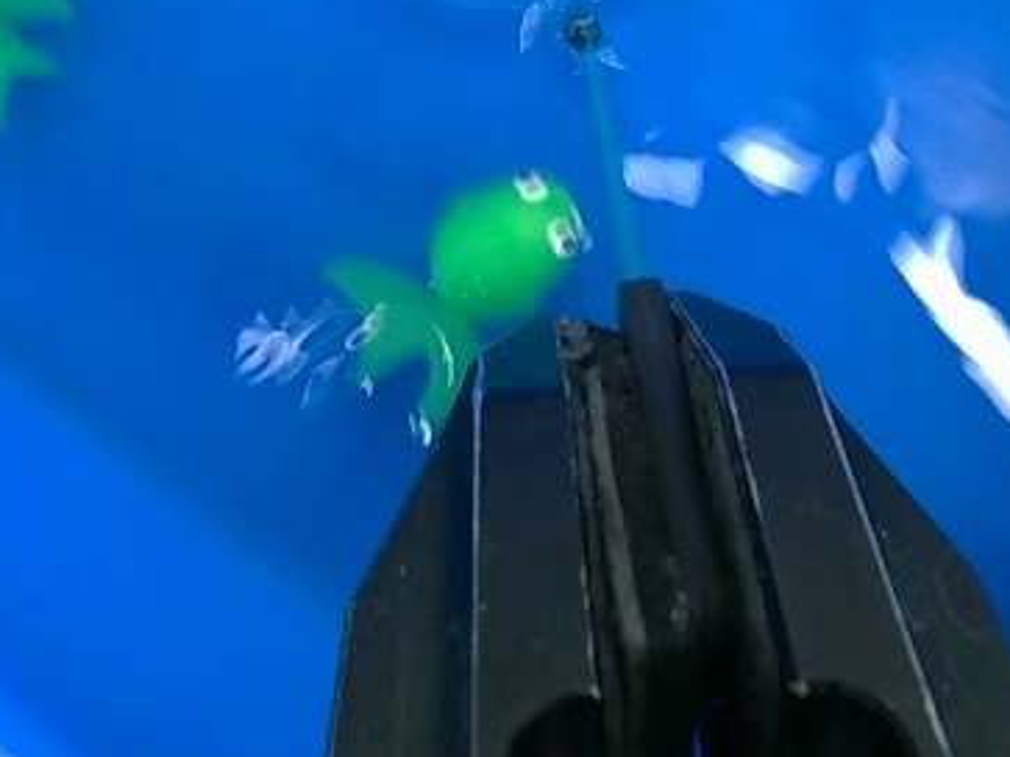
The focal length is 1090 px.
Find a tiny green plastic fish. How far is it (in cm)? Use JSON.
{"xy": [510, 237], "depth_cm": 13.6}
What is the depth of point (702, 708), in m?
0.064
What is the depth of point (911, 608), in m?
0.059
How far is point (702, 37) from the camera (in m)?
0.146
